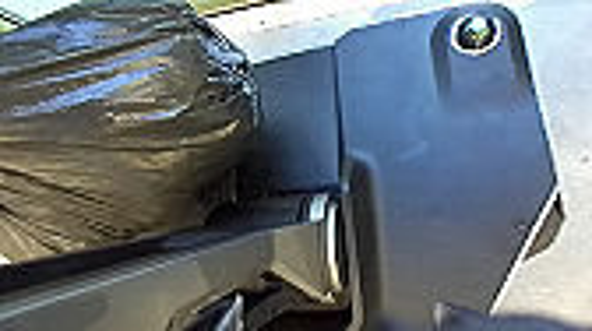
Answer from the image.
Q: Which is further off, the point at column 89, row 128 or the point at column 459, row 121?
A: The point at column 459, row 121
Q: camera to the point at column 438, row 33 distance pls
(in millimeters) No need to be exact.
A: 412 millimeters
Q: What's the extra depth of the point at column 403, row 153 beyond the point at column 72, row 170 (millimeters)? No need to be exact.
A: 145 millimeters
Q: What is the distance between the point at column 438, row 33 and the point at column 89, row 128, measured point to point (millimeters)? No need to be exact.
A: 410 millimeters
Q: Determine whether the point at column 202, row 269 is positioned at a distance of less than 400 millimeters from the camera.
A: Yes
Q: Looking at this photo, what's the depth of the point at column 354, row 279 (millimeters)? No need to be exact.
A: 378 millimeters
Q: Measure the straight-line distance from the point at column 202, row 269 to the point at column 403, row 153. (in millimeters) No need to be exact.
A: 307 millimeters
